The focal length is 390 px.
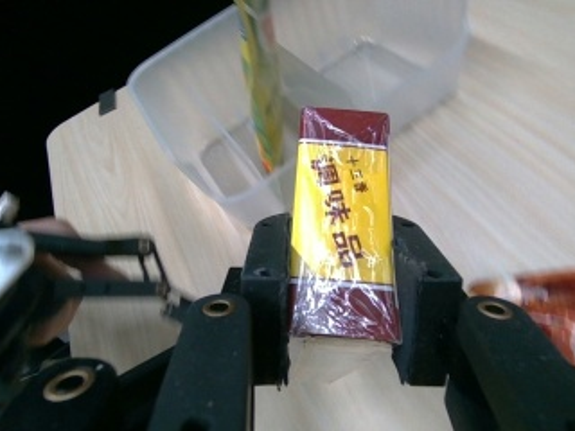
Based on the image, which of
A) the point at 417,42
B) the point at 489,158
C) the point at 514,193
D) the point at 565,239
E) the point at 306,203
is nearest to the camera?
the point at 306,203

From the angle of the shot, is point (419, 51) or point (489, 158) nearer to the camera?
point (489, 158)

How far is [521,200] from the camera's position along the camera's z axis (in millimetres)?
247

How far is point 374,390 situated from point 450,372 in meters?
0.153

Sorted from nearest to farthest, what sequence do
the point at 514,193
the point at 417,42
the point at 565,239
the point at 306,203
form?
the point at 306,203 < the point at 565,239 < the point at 514,193 < the point at 417,42

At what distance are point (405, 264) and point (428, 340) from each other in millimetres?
15

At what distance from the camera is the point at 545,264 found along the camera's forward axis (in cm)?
22.0

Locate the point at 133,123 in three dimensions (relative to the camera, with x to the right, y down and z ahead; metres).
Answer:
(-0.172, -0.104, 0.440)

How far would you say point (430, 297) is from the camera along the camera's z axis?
7.2 centimetres

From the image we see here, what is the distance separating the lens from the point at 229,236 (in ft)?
0.999

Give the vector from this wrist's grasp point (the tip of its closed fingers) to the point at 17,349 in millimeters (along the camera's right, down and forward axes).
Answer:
(-124, 50, 52)

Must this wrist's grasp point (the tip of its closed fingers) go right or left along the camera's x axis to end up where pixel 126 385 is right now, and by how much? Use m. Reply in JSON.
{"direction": "left", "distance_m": 0.037}

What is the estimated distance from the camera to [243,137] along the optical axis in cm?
36.6

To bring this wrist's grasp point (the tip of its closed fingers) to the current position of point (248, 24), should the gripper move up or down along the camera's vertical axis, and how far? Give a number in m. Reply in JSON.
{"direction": "up", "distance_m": 0.098}

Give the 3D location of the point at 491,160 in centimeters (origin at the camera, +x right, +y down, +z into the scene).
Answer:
(14.3, -3.9, 27.1)

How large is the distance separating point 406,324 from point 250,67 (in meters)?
0.167

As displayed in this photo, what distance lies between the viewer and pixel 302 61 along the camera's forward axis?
37.6 cm

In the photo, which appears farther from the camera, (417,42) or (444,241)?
(417,42)

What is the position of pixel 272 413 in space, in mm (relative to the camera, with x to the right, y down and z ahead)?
(-9, 113, 221)

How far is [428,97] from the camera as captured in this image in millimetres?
297

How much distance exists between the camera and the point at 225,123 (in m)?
0.373

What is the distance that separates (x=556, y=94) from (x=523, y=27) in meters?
0.091

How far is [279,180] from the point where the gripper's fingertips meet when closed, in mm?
152

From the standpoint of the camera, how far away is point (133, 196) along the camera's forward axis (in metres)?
0.368

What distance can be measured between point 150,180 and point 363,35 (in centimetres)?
25.2

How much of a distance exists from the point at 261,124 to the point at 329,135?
0.462 feet

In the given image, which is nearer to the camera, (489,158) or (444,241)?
(444,241)
